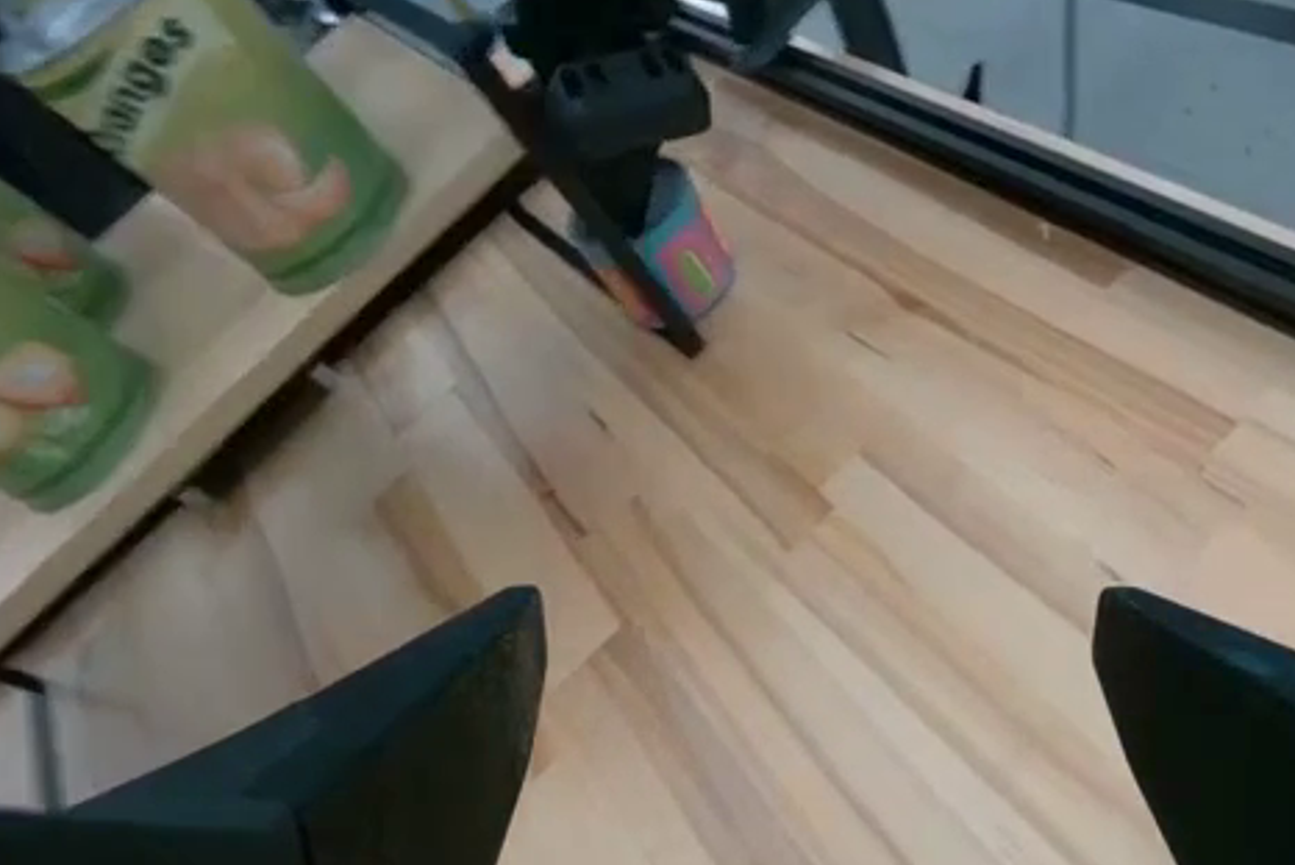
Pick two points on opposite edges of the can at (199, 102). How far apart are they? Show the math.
Actual size ≈ 6.2 cm
Edges: (142, 175), (266, 18)
Size in pixels = sqrt((266 - 142)^2 + (175 - 18)^2) = 200 px
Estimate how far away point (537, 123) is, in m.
0.330
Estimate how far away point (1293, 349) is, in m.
0.319
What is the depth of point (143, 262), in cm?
39.8
